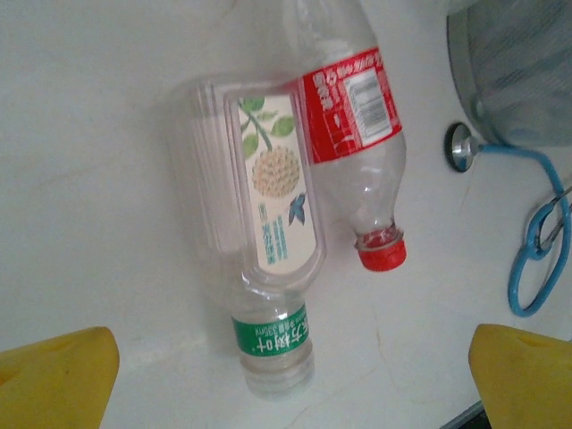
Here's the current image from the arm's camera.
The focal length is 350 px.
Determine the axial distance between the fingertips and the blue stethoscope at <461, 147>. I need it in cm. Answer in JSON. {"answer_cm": 24.3}
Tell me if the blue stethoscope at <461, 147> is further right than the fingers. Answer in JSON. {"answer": true}
